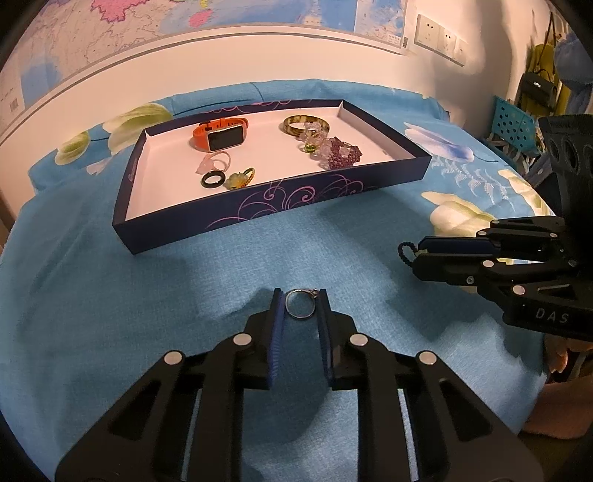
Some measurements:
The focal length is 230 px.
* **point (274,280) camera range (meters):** 0.138
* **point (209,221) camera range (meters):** 0.152
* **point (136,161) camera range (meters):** 0.184
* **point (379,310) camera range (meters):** 0.129
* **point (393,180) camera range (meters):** 0.206
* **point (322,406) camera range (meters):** 0.091
